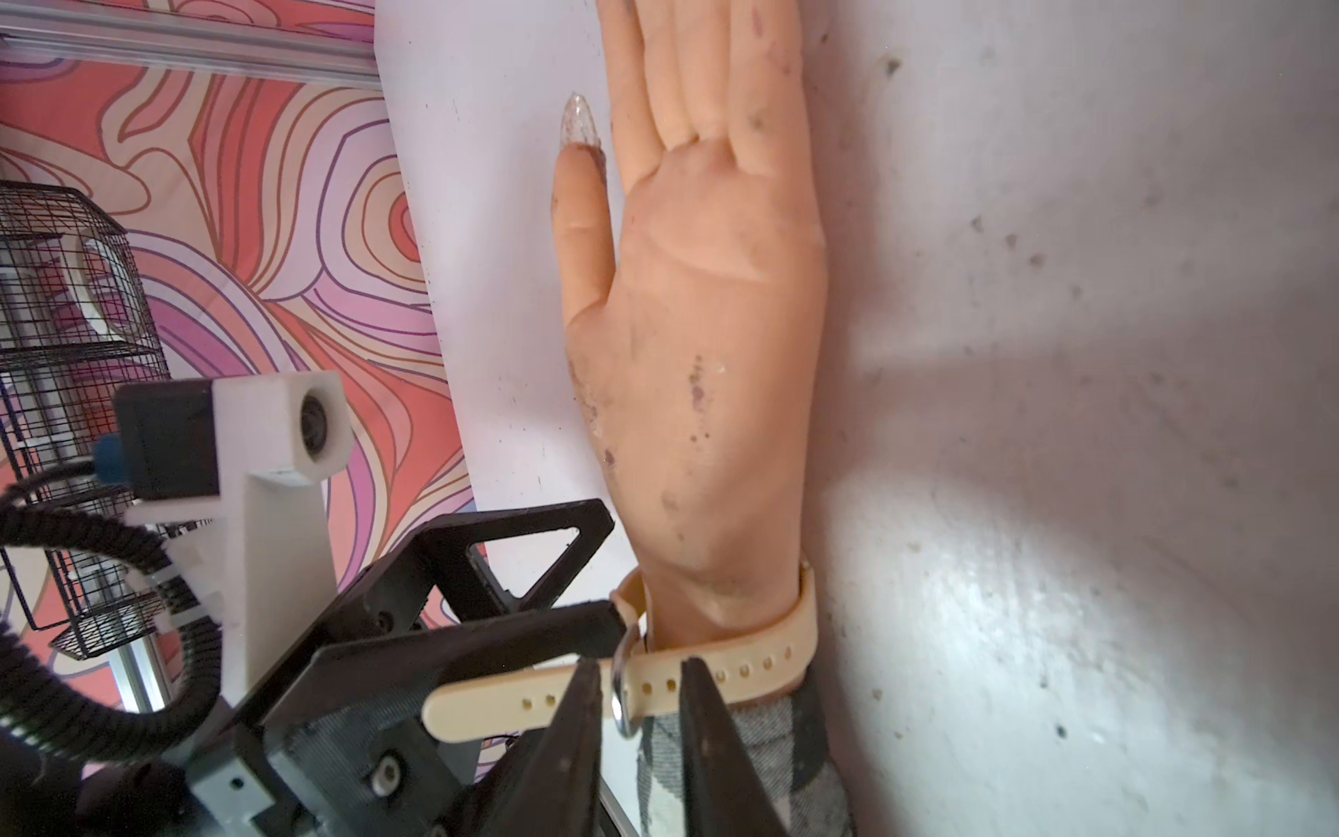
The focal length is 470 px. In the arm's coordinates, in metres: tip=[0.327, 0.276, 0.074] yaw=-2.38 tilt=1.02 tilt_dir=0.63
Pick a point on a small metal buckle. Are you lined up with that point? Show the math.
Small metal buckle: at (625, 722)
Where the gripper would land if it went straight down: (806, 599)
Offset right in the image ≈ -0.010 m
Offset up in the image ≈ -0.019 m
Image right, in the arm's axes = (cos(yaw), sin(yaw)) = (cos(-2.38), sin(-2.38)) = (-0.724, -0.690)
Image up, in the arm's axes = (-sin(yaw), cos(yaw)) = (0.690, -0.724)
Move = offset right × image right + offset up × image up = -0.010 × (-0.724, -0.690) + (-0.019) × (0.690, -0.724) = (-0.006, 0.021) m
Goal = tip + move = (0.327, 0.276) + (-0.006, 0.021) = (0.321, 0.297) m
Length of the move = √((-0.006)² + 0.021²) = 0.022 m
Lined up (within 0.02 m)? 0.022 ≥ 0.02, so no
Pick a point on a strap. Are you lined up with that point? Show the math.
Strap: at (755, 664)
Where the gripper would land if it went straight down: (806, 599)
Offset right in the image ≈ 0.000 m
Offset up in the image ≈ -0.010 m
Image right, in the arm's axes = (cos(yaw), sin(yaw)) = (cos(-2.38), sin(-2.38)) = (-0.724, -0.690)
Image up, in the arm's axes = (-sin(yaw), cos(yaw)) = (0.690, -0.724)
Move = offset right × image right + offset up × image up = 0.000 × (-0.724, -0.690) + (-0.010) × (0.690, -0.724) = (-0.007, 0.007) m
Goal = tip + move = (0.327, 0.276) + (-0.007, 0.007) = (0.320, 0.283) m
Length of the move = √((-0.007)² + 0.007²) = 0.010 m
Lined up (within 0.02 m)? 0.010 < 0.02, so yes
